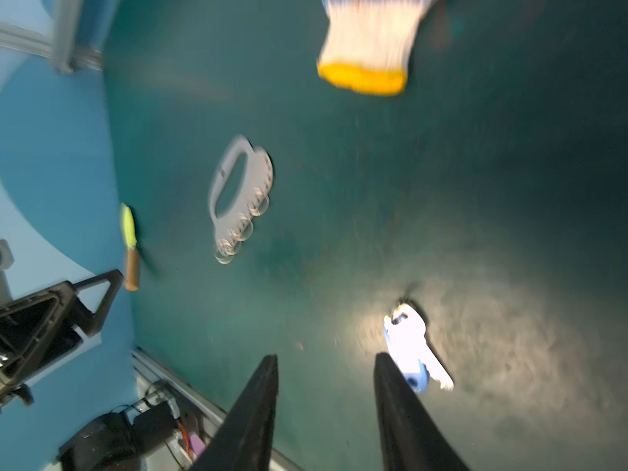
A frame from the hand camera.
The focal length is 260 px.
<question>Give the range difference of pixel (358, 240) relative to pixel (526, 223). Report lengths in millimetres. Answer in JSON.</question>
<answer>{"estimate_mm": 72}</answer>
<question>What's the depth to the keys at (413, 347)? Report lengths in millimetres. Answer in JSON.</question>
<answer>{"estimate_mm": 183}</answer>
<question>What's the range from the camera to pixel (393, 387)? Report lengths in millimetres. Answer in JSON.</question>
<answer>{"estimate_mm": 79}</answer>
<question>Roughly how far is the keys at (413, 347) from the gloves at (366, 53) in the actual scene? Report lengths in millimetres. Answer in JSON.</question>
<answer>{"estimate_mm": 187}</answer>
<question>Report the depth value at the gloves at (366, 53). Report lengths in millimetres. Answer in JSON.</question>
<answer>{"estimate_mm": 166}</answer>
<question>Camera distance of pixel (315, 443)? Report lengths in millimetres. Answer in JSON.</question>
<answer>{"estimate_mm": 268}</answer>
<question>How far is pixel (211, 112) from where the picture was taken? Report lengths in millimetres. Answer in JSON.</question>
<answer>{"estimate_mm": 330}</answer>
